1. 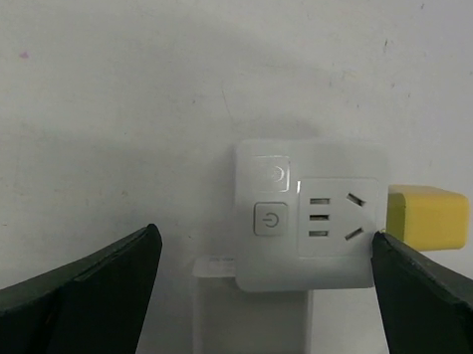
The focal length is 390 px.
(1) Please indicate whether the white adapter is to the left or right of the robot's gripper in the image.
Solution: right
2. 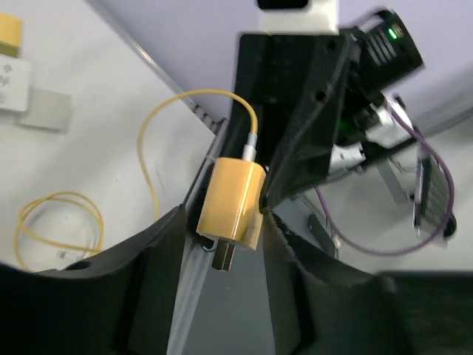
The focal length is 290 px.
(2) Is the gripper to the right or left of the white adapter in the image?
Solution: right
